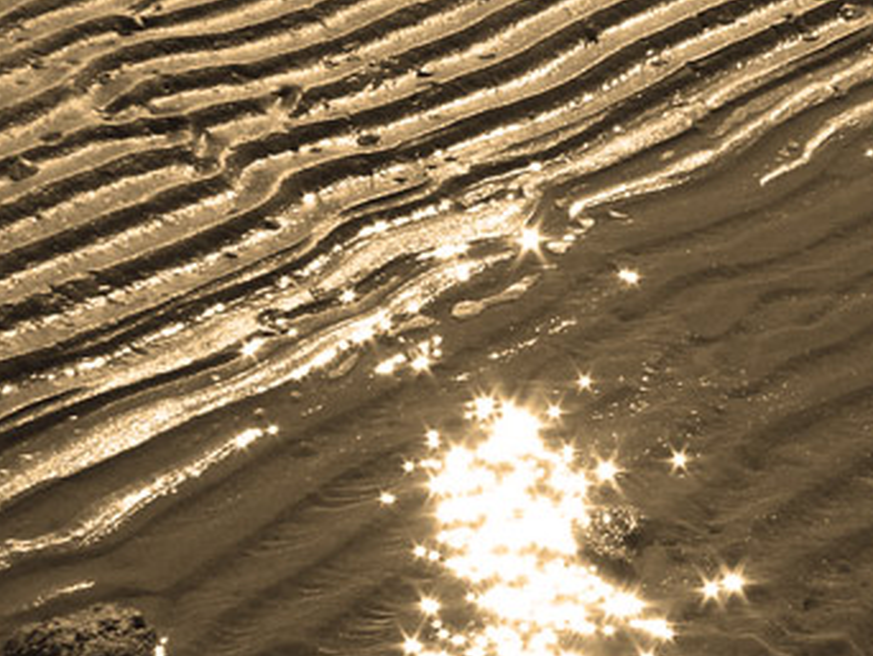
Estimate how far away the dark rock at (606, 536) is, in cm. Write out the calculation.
Edge pixels: (578, 533), (642, 533)
Actual size: about 13.5 cm
Size in the image = 642 - 578 = 64 px
Focal length: about 1810 px
Depth = focal length * actual size / size in the image = 1810 * 13.5 / 64 = 381.8 cm
